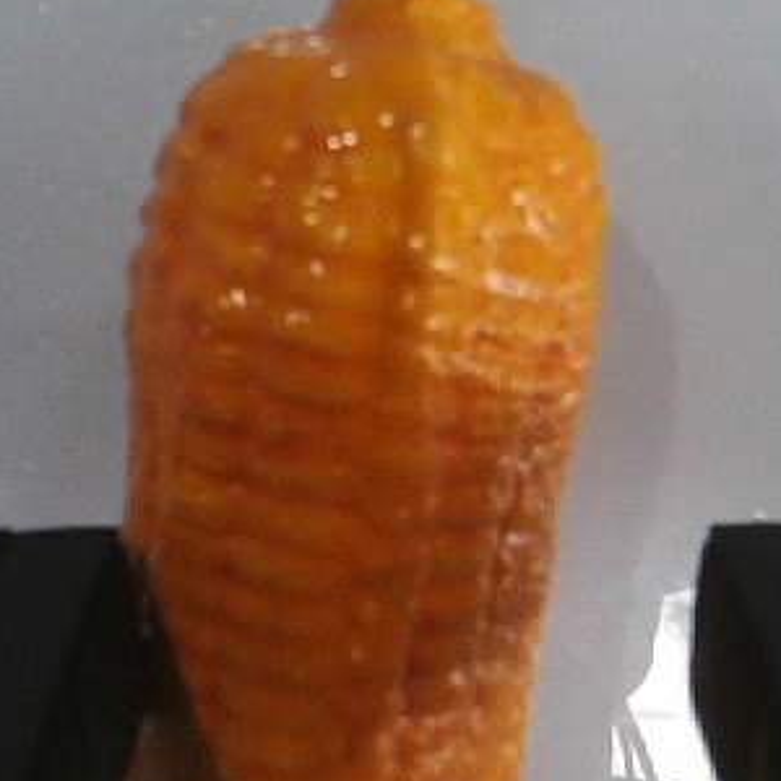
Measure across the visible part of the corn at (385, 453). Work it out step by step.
True size ≈ 4.1 cm
Opposite edges: (132, 451), (569, 456)
Size in the image = sqrt((569 - 132)^2 + (456 - 451)^2) = 437 px
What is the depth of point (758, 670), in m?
0.094
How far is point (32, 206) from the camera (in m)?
0.161
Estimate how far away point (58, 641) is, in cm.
9.4
